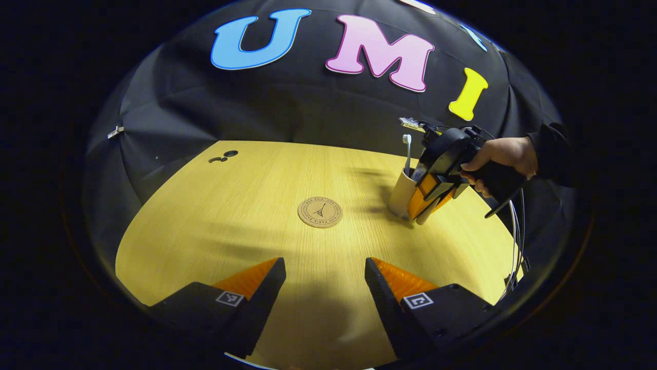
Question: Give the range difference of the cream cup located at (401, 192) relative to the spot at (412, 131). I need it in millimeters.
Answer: -208 millimetres.

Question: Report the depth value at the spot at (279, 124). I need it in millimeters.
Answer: 519 millimetres.

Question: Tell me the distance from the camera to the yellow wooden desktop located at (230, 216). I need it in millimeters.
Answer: 279 millimetres.

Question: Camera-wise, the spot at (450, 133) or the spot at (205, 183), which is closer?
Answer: The spot at (450, 133).

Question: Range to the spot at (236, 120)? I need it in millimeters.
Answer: 478 millimetres.

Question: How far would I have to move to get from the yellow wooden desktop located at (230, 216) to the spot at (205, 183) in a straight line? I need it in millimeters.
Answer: 161 millimetres.

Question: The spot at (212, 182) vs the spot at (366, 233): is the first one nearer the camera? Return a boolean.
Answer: False

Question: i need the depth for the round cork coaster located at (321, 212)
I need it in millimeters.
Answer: 326 millimetres.

